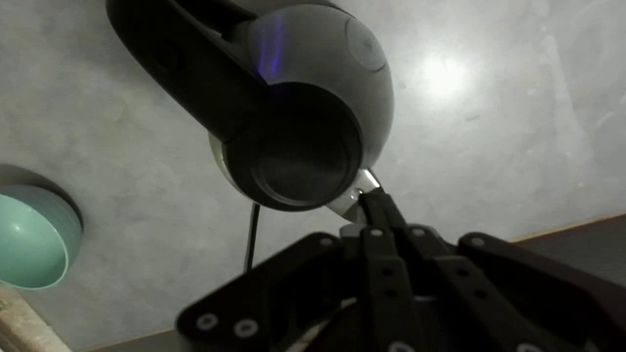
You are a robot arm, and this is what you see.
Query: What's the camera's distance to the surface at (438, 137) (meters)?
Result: Maybe 0.42 metres.
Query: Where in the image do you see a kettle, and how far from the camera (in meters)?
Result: (305, 71), 0.19 metres
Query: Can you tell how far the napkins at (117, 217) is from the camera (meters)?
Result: I can't tell, because I don't see any napkins.
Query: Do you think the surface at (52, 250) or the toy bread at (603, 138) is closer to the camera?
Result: I don't see the toy bread anywhere in the frame.
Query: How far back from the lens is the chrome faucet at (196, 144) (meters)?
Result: This photo doesn't show any chrome faucet.
